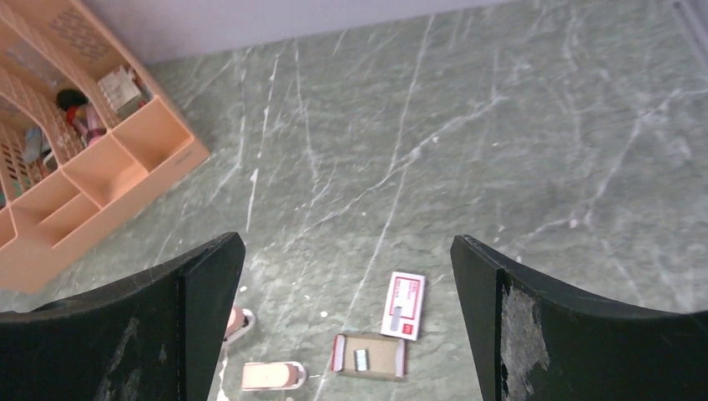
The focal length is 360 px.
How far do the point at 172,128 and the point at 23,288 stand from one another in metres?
0.304

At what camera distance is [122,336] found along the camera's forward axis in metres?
0.075

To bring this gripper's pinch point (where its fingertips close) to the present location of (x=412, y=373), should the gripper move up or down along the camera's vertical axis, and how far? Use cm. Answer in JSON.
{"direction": "down", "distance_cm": 16.0}

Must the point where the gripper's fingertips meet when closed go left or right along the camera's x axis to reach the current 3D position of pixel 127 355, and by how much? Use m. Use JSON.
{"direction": "left", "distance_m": 0.044}

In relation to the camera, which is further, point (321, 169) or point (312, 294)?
point (321, 169)

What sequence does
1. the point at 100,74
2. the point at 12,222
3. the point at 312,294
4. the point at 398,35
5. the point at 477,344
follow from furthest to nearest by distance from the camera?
the point at 100,74 > the point at 398,35 > the point at 12,222 > the point at 312,294 > the point at 477,344

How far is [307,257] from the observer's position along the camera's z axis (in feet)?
1.484

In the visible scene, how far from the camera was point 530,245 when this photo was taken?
1.320 ft

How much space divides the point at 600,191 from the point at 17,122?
0.925 m

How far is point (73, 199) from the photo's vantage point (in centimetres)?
49.9

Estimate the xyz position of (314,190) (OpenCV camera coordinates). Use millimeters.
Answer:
(-63, -12, 495)

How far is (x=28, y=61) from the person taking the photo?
600 millimetres

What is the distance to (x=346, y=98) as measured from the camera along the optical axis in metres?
0.558

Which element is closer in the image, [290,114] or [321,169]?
[321,169]

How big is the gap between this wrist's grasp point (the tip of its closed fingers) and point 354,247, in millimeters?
299

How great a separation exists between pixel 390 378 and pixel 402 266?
0.119 metres

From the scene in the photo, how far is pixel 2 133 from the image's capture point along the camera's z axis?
23.59 inches

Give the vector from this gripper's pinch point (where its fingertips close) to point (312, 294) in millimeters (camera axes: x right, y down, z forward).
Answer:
(-51, 95, 281)

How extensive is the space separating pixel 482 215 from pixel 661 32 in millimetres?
368

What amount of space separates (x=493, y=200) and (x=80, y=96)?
0.737 metres

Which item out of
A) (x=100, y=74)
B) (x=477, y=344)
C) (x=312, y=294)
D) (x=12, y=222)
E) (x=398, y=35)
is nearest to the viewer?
(x=477, y=344)

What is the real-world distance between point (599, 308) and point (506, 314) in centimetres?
2.7

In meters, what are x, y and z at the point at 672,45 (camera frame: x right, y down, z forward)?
(0.416, -0.204, 0.478)

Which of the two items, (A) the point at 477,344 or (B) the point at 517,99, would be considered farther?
(B) the point at 517,99

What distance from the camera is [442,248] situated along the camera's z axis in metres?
0.422

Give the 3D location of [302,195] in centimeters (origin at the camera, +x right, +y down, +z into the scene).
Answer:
(-7.9, -0.4, 49.5)

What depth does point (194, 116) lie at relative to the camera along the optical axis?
61.3 centimetres
